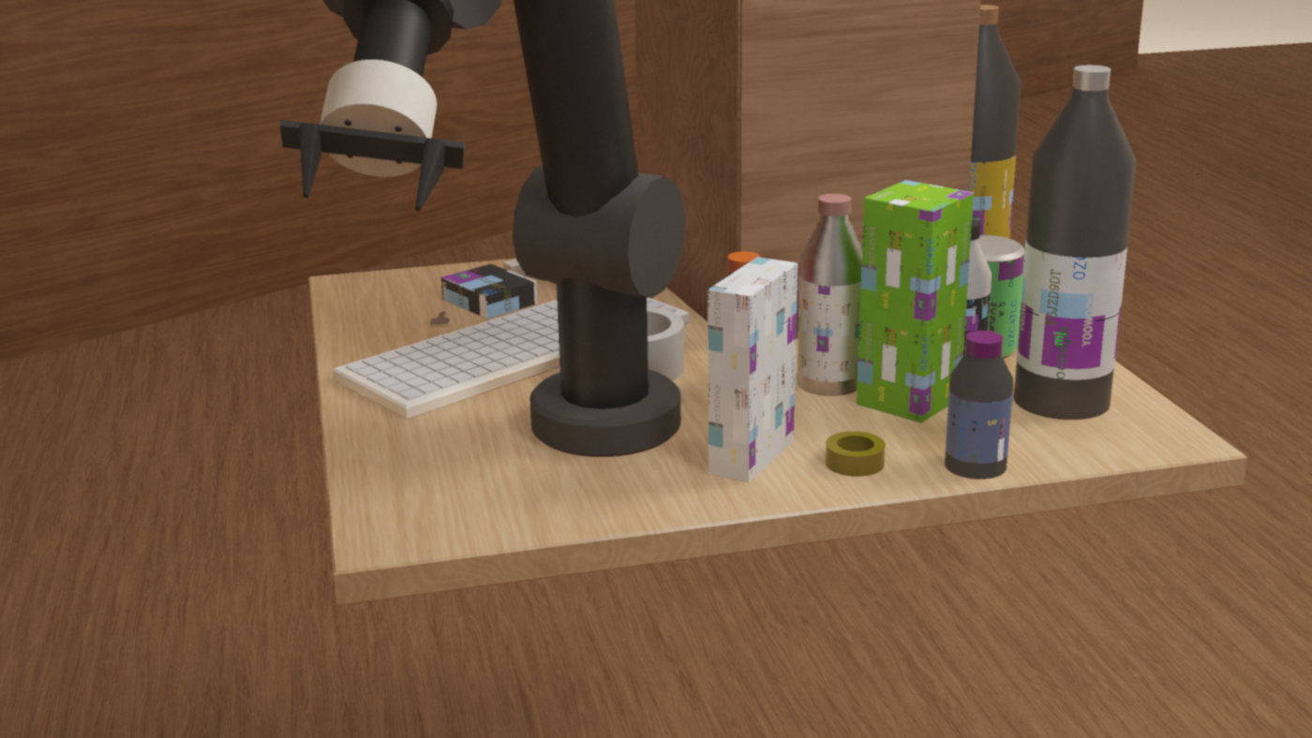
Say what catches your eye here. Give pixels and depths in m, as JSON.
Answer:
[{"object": "box", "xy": [752, 367], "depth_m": 1.251}]

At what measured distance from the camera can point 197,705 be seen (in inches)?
88.54

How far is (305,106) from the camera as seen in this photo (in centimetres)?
384.2

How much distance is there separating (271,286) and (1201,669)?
2.515m

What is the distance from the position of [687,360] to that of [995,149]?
16.08 inches

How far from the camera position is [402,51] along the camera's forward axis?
107.5 cm

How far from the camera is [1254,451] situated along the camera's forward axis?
2975mm

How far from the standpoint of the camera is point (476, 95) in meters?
4.176

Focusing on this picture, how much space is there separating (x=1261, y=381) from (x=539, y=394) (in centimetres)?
237.4

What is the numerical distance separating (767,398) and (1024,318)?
0.892 feet

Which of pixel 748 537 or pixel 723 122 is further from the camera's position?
pixel 723 122

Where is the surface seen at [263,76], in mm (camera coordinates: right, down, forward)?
(-958, -715, 3745)

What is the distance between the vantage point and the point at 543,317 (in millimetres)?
1612

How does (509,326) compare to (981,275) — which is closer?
(981,275)

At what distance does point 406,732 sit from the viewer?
2179 mm

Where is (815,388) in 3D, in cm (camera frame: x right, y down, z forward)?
(15.2, 1.8, 145.4)

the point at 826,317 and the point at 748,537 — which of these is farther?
the point at 826,317

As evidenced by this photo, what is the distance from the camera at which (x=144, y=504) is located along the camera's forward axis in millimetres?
2847
